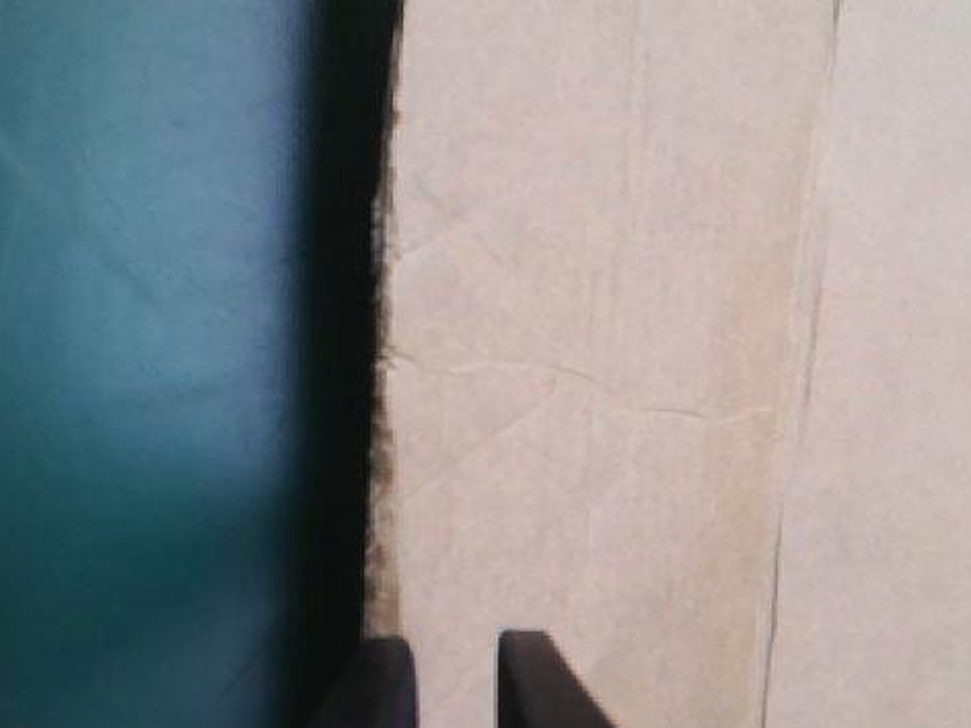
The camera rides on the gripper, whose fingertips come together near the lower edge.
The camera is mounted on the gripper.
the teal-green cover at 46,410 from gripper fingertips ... 8 cm
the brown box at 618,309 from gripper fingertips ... 9 cm
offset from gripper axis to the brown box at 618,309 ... right: 3 cm, up: 3 cm
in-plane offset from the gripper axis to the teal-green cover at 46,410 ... left: 6 cm, up: 2 cm
